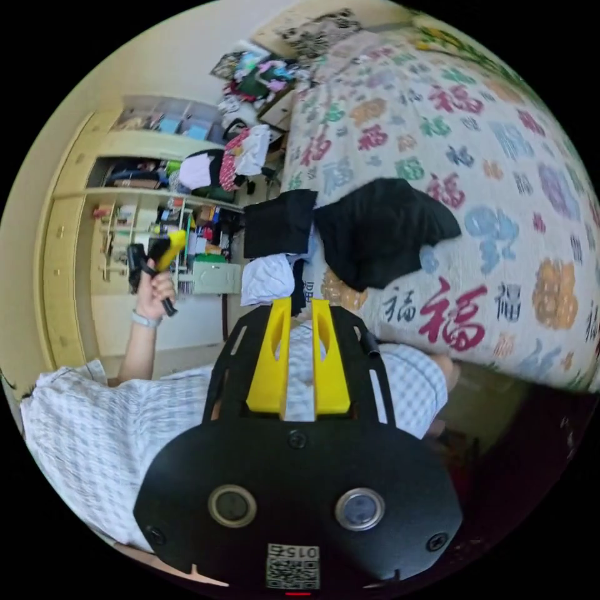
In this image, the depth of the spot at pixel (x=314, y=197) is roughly 16 inches.
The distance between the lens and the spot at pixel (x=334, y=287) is 15 inches.
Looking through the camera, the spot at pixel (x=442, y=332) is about 8 inches away.
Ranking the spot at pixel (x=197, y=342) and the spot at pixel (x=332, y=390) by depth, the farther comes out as the spot at pixel (x=197, y=342).
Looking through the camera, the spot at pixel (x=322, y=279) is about 16 inches away.
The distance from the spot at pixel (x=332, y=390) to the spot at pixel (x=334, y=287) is 13 inches.
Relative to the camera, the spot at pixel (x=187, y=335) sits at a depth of 81 inches.
